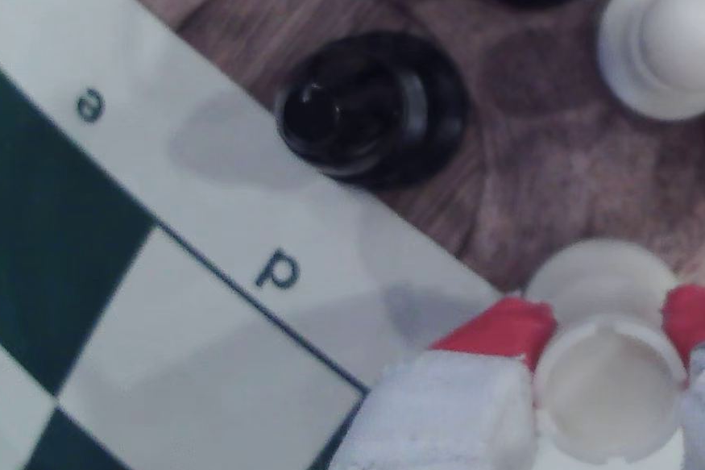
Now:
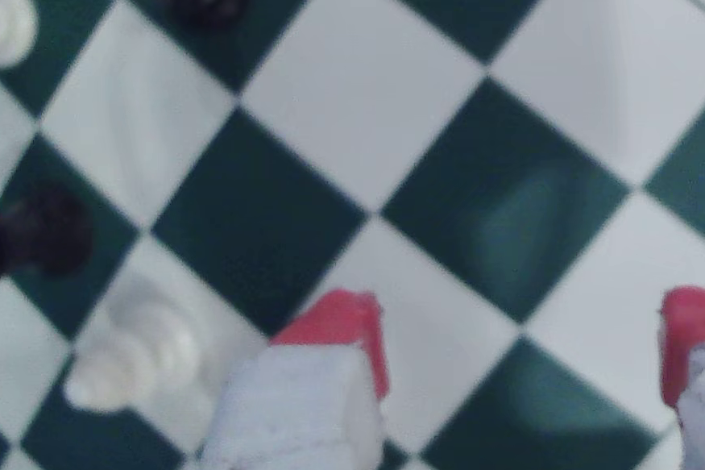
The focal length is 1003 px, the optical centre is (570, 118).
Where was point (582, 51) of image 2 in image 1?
out of view
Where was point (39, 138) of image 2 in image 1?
out of view
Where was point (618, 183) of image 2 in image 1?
out of view
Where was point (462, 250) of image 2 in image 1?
out of view
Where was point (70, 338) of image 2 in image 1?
out of view
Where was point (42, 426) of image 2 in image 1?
out of view
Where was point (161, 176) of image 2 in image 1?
out of view
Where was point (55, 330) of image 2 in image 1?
out of view
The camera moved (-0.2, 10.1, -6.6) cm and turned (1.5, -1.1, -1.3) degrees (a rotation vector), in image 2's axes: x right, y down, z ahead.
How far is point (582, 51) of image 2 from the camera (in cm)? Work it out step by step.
Same point in image 1: out of view, so can't triangulate
Depth by eye ≈ 19.5 cm
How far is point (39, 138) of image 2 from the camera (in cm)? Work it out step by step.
Same point in image 1: out of view, so can't triangulate
Depth by eye ≈ 19.5 cm
